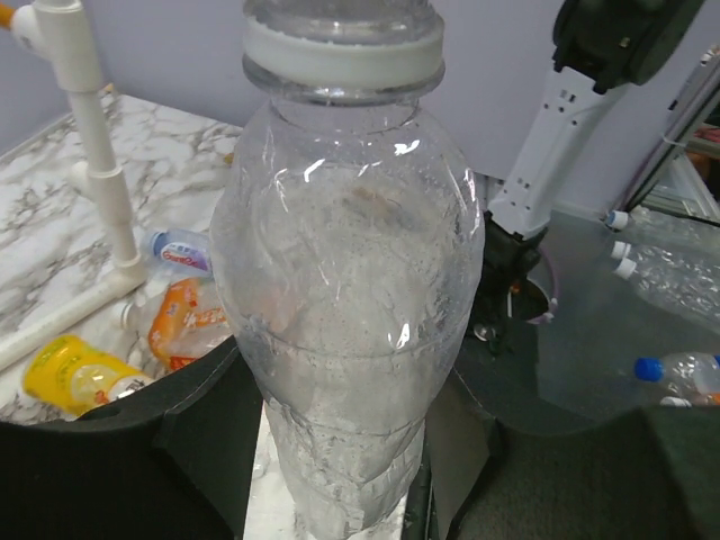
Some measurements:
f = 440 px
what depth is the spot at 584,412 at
55.3 centimeters
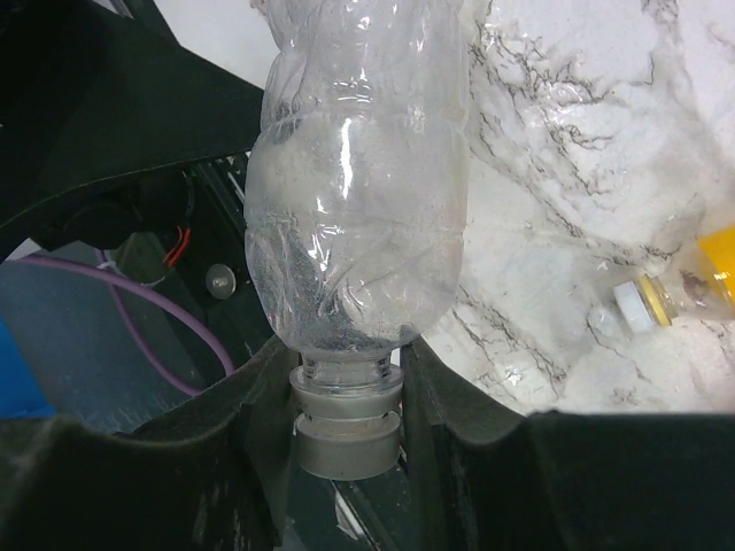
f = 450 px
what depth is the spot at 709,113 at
25.1 centimeters
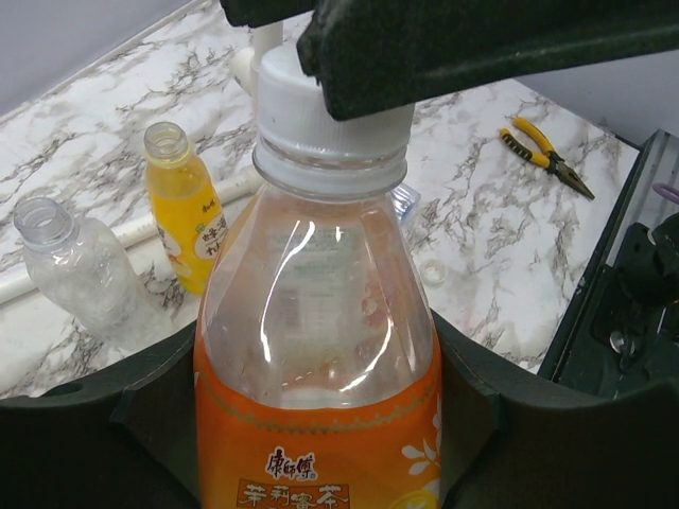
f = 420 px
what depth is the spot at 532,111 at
65.7 centimeters
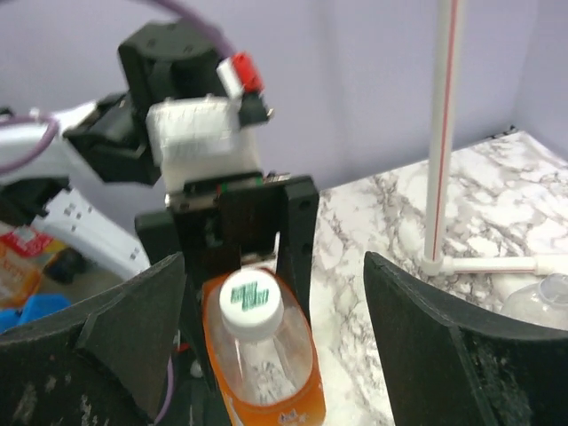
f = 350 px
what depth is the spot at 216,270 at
25.4 centimeters
